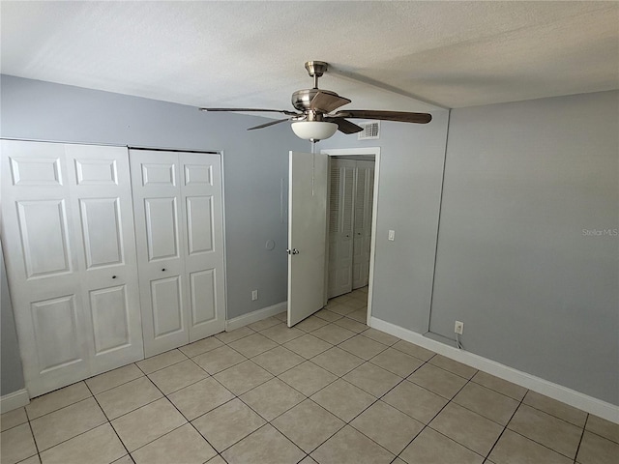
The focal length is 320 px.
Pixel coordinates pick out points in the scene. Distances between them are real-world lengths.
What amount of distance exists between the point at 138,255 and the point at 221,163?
1183mm

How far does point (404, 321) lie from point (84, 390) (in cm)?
302

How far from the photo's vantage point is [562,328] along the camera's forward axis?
8.30ft

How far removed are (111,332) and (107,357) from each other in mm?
221

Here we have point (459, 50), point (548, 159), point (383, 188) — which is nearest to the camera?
point (459, 50)

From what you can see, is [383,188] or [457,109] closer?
[457,109]

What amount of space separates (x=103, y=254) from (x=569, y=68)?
3.48 metres

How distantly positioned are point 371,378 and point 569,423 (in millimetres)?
1429

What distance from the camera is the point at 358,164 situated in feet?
15.4

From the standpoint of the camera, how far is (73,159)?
246 cm

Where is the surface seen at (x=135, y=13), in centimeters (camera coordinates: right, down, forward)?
(-69, -87, 129)

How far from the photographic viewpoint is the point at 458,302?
10.1 ft

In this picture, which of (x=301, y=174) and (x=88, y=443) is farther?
(x=301, y=174)

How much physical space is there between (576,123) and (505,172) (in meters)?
0.55

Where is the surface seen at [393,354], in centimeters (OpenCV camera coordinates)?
(84, 123, 325)

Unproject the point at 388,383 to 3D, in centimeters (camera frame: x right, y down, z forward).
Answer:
(68, 130, 277)

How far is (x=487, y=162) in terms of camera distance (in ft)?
9.12

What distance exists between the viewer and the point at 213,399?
2.51 m

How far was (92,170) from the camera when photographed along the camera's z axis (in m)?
2.55

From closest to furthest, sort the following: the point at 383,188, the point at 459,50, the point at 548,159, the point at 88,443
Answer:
the point at 459,50
the point at 88,443
the point at 548,159
the point at 383,188

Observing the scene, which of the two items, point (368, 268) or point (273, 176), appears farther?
point (368, 268)

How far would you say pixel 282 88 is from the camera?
2377 mm

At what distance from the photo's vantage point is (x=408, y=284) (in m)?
3.46
